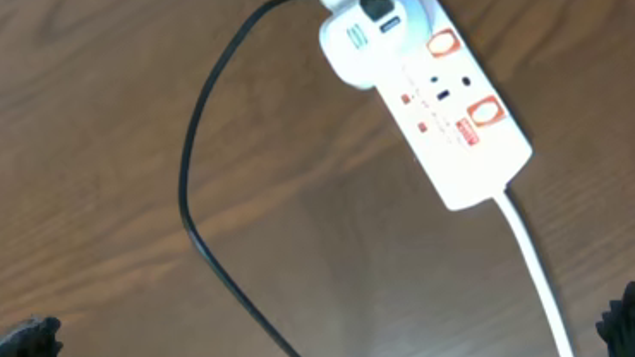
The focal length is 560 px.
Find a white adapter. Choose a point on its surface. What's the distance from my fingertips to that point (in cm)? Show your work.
Where the fingertips would meet: at (312, 351), depth ~ 9.5 cm
White adapter: at (400, 54), depth ~ 35.6 cm
Ahead = object depth - fingertip depth = 35.6 - 9.5 = 26.1 cm
Right of the fingertips ~ 5.5 cm
Down from the fingertips ~ -9.4 cm
Total distance = sqrt(ahead**2 + right**2 + down**2) = sqrt(26.1**2 + 5.5**2 + (-9.4)**2) = 28.3 cm
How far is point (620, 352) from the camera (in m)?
0.092
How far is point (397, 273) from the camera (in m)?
0.389
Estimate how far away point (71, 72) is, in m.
0.489
